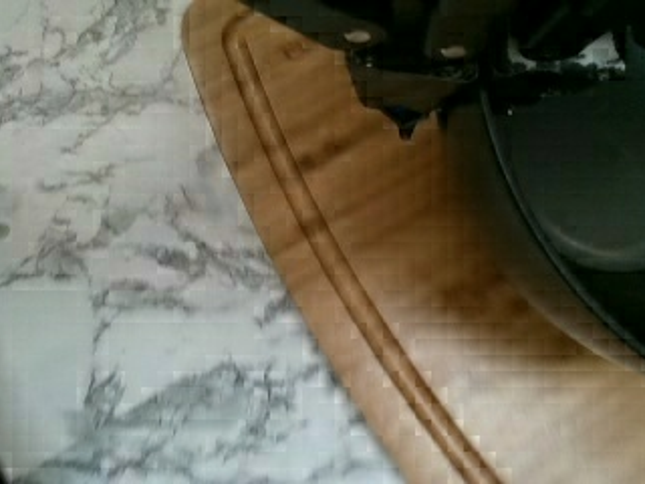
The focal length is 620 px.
Give me the depth of point (107, 307). A rough figure will do. Tell me briefly.
Roughly 247 mm.

How far into the scene is point (85, 164), counting from the camera? A rough figure will do. Tell me briefly.
Roughly 256 mm.

is point (347, 220) closer than 100 mm to the camera
No.

Next, the distance between point (85, 164) and point (210, 152). A rough figure will do. Tell me briefly.
Straight line: 51 mm.

